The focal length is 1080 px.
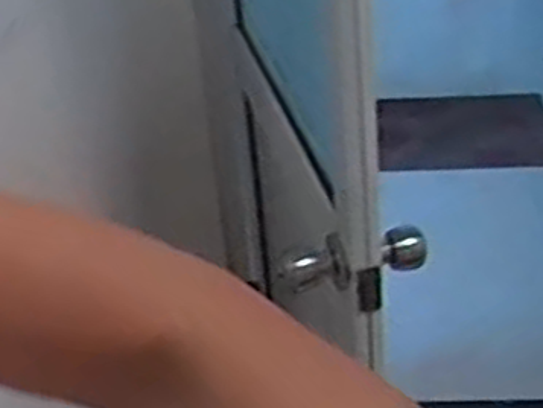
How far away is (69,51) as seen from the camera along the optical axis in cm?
167.1

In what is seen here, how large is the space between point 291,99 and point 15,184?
2.054ft

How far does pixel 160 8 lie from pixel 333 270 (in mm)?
671

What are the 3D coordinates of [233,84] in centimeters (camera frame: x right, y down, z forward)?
(-5.8, -18.2, 164.1)

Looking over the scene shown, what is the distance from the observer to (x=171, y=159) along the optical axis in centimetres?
174.0

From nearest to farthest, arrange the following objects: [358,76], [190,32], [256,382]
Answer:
[256,382]
[358,76]
[190,32]

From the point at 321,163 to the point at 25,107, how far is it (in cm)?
68.1

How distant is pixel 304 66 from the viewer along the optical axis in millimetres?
1210

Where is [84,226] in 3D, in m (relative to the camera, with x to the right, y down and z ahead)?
(-0.071, 0.008, 0.414)

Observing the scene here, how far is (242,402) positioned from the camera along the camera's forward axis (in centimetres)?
41.0

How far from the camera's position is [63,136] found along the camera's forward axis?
172.8cm

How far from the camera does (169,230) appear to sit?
176.9 cm

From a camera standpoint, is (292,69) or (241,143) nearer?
(292,69)

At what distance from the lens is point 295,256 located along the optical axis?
1.15 m

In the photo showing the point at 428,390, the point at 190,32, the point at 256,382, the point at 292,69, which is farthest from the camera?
the point at 428,390

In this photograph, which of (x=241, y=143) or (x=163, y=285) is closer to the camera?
(x=163, y=285)

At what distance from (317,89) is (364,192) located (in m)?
0.20

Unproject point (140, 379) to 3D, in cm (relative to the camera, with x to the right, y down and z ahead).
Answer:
(-5.0, 6.7, 41.6)

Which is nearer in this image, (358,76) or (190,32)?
(358,76)

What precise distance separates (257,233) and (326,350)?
1368mm

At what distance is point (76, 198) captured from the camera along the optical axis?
1.80 m

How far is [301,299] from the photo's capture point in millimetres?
1155

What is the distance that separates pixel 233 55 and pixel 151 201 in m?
0.31
